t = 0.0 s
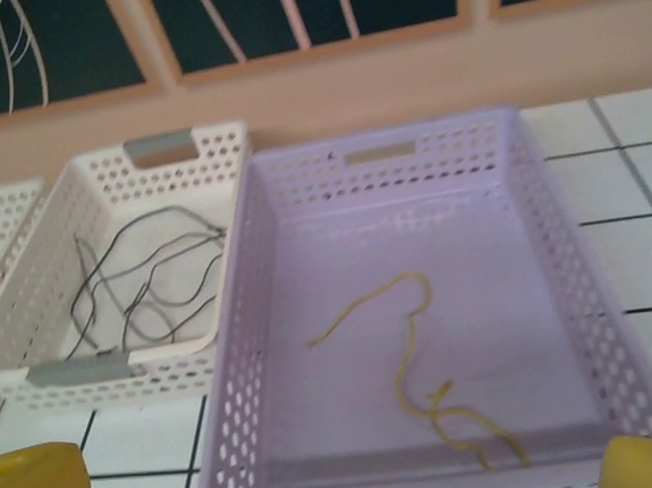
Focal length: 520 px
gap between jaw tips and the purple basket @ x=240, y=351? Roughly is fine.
0.29 m.
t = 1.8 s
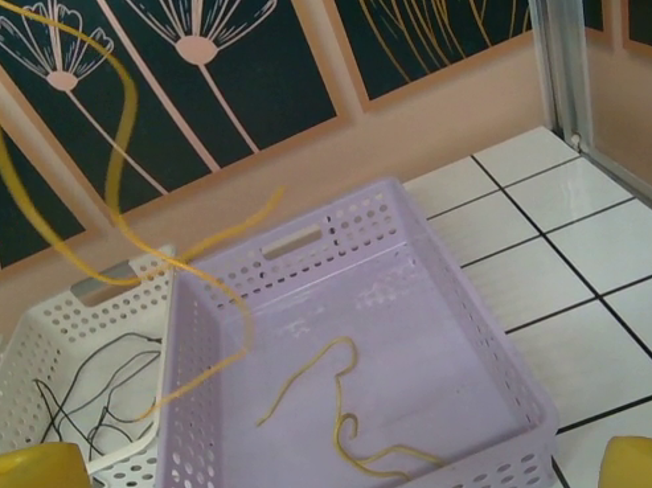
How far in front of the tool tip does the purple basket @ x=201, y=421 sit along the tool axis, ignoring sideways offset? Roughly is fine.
0.28 m.
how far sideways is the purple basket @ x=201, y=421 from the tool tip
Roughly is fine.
0.11 m left.
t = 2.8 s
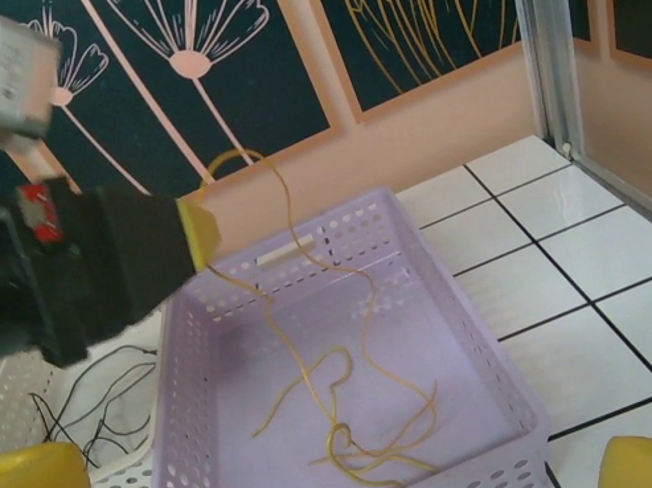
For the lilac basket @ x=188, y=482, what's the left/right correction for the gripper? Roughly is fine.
0.11 m left.
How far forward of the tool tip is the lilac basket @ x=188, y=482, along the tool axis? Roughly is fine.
0.21 m.
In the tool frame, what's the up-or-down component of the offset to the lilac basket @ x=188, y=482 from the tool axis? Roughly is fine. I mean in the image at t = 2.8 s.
0.24 m down.
